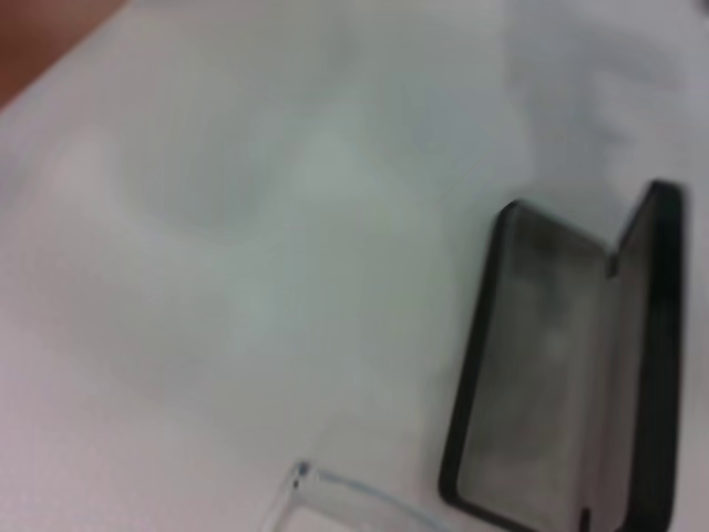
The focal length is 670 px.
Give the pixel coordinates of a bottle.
not in the image
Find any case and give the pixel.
<551, 388>
